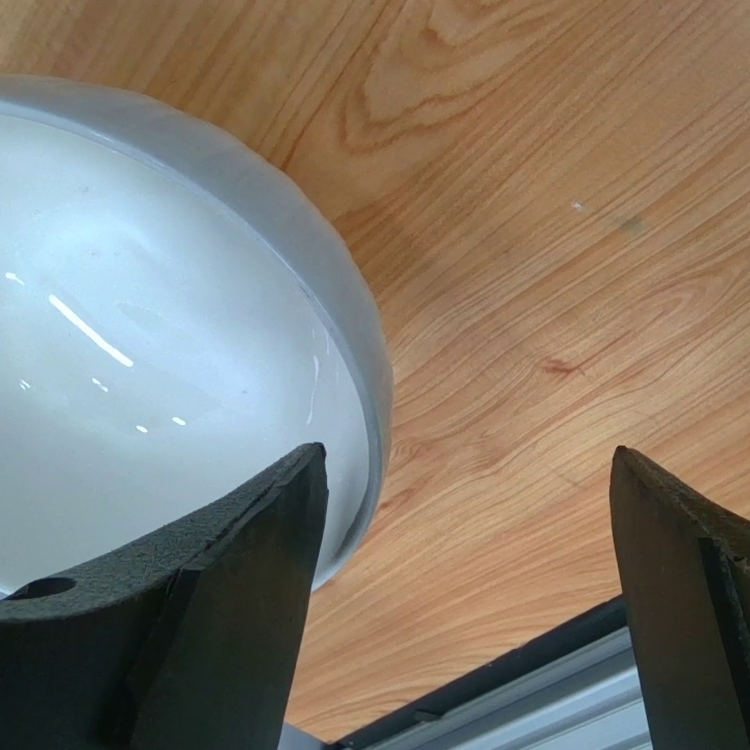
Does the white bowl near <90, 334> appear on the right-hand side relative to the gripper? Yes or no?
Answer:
no
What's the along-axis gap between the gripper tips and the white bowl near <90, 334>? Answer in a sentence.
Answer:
Moving straight along its axis, the tool tip reaches the level of the white bowl near <90, 334> after 3.8 centimetres.
